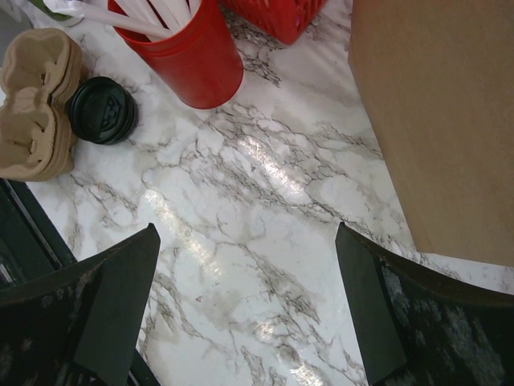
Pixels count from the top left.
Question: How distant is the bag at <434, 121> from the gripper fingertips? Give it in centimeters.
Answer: 16.3 cm

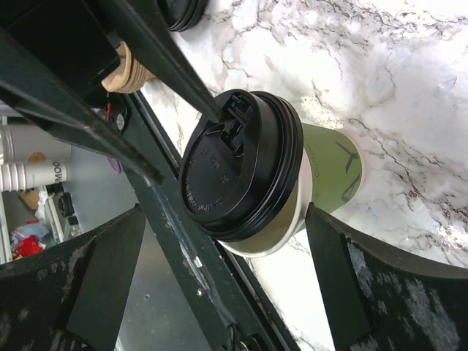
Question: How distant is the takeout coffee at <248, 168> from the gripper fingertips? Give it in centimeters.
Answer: 3.2 cm

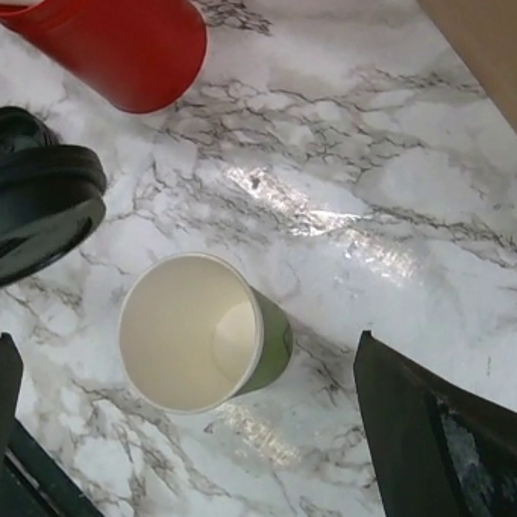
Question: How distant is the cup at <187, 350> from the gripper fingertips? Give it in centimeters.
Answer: 26.7 cm

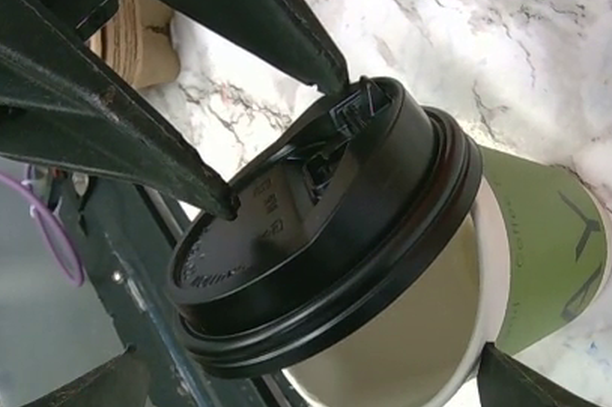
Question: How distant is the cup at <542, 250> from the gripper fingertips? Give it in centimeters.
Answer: 7.5 cm

